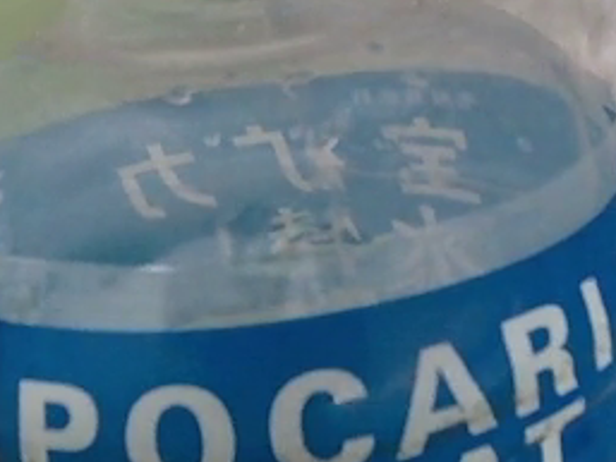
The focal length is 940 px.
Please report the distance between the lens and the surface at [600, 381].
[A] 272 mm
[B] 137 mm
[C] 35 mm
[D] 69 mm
D
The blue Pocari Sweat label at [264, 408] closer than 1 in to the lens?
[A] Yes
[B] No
B
